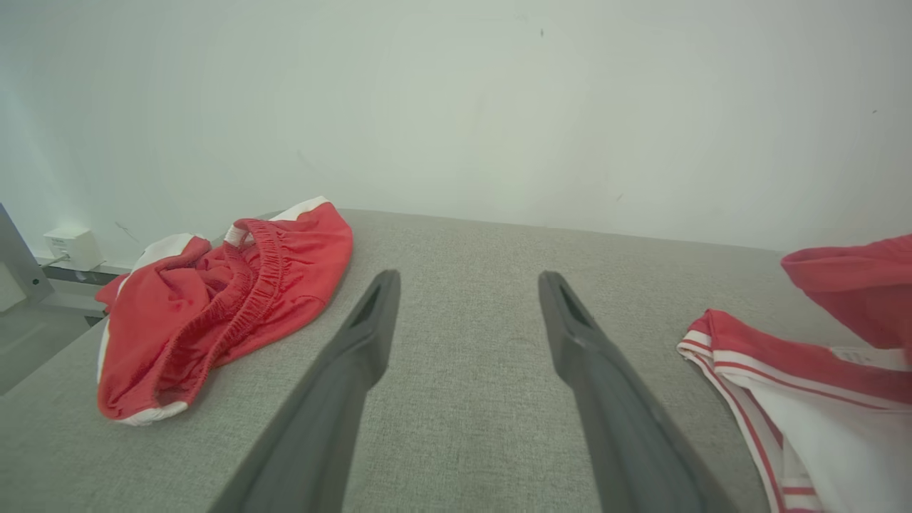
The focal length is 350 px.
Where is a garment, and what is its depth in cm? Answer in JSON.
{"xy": [207, 301], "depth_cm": 24.6}
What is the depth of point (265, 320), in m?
0.26
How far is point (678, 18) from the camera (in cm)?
49.1
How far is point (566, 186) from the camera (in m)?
0.62
